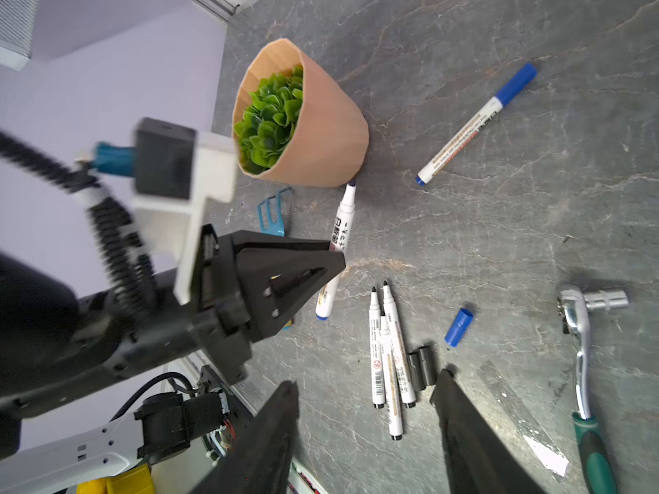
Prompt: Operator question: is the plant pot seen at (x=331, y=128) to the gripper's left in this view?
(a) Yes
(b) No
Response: (a)

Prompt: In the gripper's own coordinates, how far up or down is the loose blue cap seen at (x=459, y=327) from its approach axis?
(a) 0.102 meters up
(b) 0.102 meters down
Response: (b)

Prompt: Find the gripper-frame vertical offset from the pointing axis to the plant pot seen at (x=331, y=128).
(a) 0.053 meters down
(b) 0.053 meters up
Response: (b)

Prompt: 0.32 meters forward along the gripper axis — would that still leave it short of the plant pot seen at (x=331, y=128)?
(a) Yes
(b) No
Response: (b)

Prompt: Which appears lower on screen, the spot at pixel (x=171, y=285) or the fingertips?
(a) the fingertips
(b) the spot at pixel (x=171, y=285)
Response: (a)

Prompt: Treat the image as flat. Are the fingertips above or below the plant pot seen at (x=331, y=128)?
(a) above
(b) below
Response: (b)

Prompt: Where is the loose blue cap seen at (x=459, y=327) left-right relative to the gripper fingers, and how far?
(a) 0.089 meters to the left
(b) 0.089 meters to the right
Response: (b)

